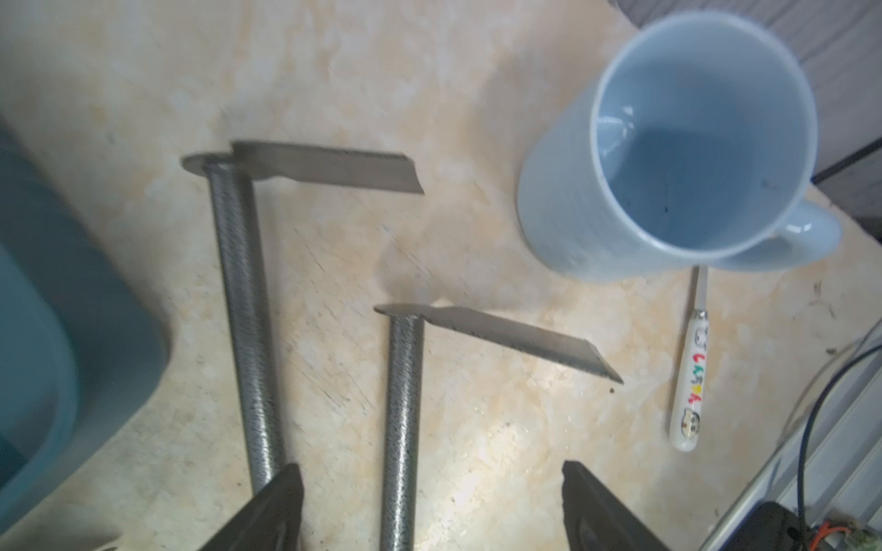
Question: Sliding the light blue mug seen at column 692, row 167 straight sideways out of the frame, which way is the shorter trip, left or right?
Answer: right

Question: If something struck the light blue mug seen at column 692, row 167 on its left as seen in the photo, would the light blue mug seen at column 692, row 167 move toward the edge or the middle of the frame?
Answer: the edge

Question: Treating the image as a 2D array with row 0 at the bottom, is the light blue mug seen at column 692, row 167 in a higher-numbered row than the small white-handled utensil seen at column 689, row 382?
Answer: yes

